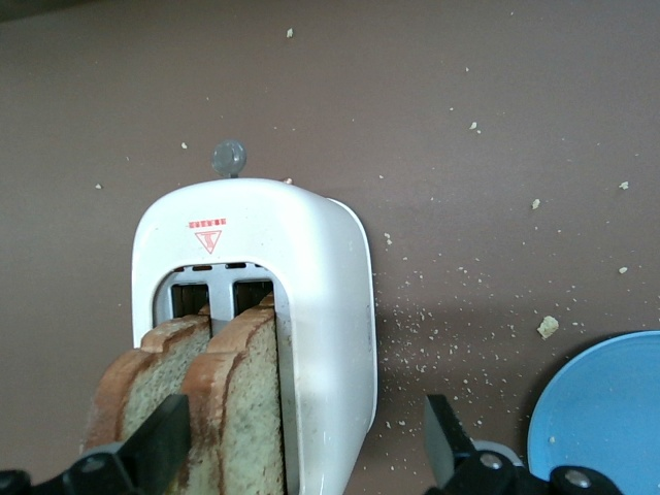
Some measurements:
Which one is deeper in the image, the toaster at <321, 309> or the surface at <505, 116>?
surface at <505, 116>
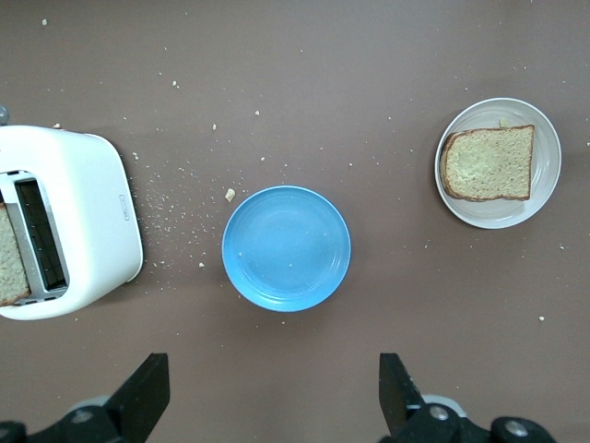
Which one is deeper in the image, the toaster at <83, 212> or the blue plate at <286, 247>?
blue plate
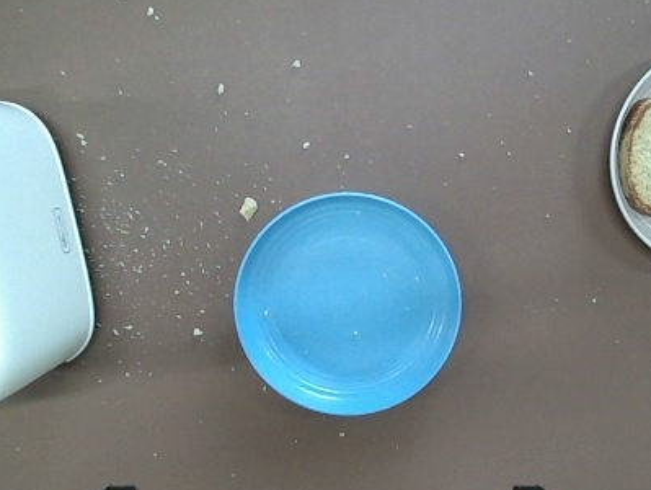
Which one is deeper in the image, the blue plate at <346, 302> or the white toaster at <4, 236>?
blue plate
